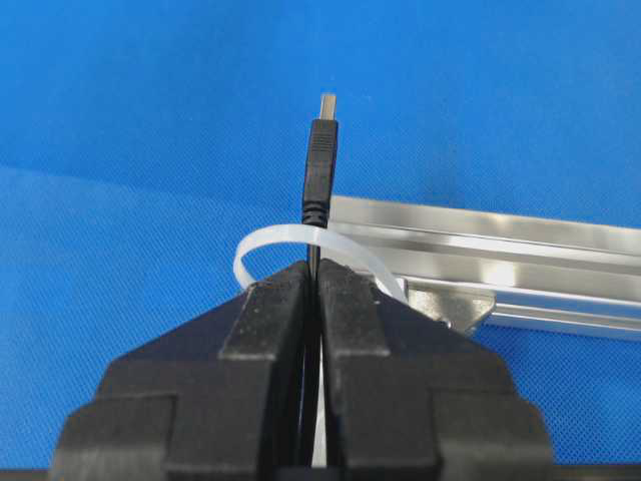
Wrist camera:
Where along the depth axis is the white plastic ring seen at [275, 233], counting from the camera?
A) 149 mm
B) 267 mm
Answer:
A
